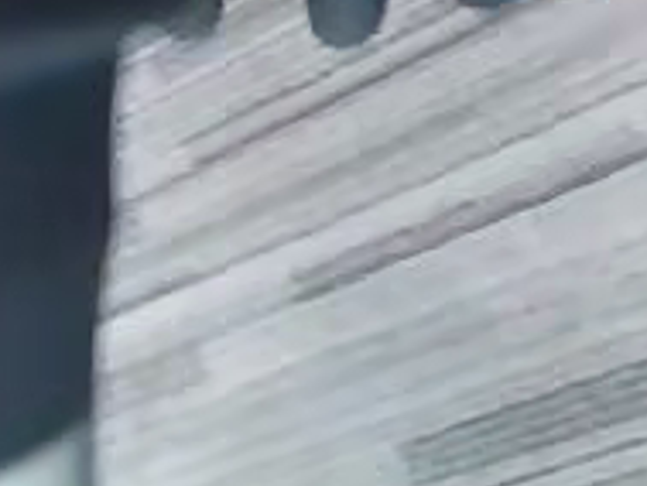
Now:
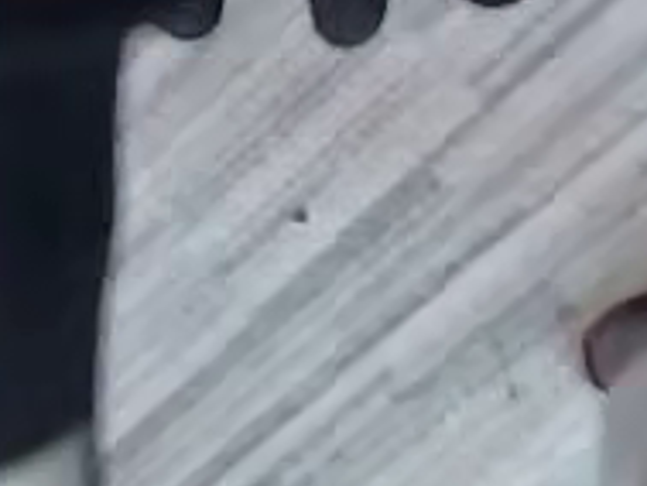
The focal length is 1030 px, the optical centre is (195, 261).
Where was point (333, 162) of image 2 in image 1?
out of view
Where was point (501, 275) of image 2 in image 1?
hidden
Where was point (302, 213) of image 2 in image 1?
out of view
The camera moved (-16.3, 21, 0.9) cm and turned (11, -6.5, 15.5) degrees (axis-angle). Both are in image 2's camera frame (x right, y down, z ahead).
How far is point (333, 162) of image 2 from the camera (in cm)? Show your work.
Match in image 1: out of view, so can't triangulate
Estimated depth: about 59.8 cm
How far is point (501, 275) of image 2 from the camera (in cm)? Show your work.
Match in image 1: hidden, so can't triangulate
Estimated depth: about 55.4 cm
